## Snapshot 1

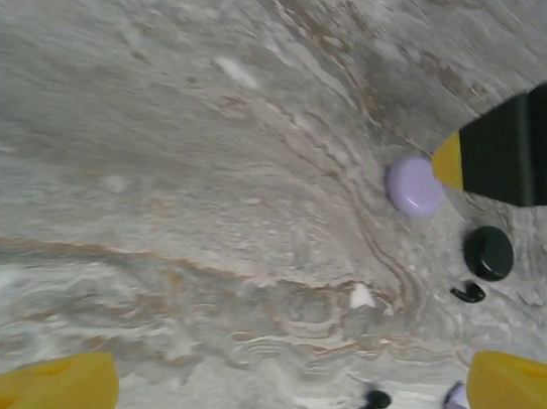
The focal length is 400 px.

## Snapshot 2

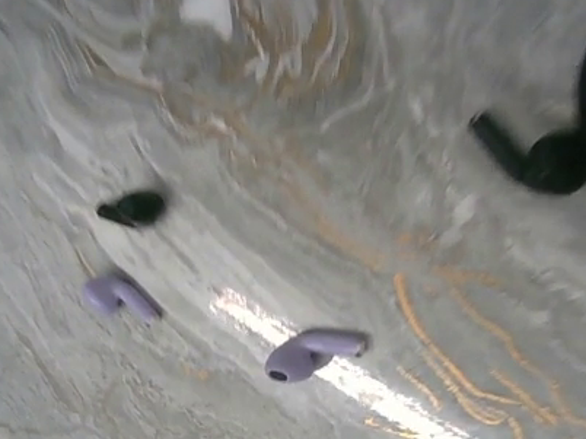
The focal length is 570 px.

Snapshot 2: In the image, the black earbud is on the left.
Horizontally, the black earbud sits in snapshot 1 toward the right.
